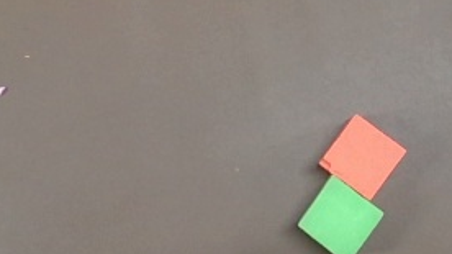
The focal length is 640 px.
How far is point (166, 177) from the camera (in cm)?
66.9
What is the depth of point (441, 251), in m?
0.640
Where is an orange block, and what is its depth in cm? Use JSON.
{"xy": [362, 156], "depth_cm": 59.4}
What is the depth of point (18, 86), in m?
0.690
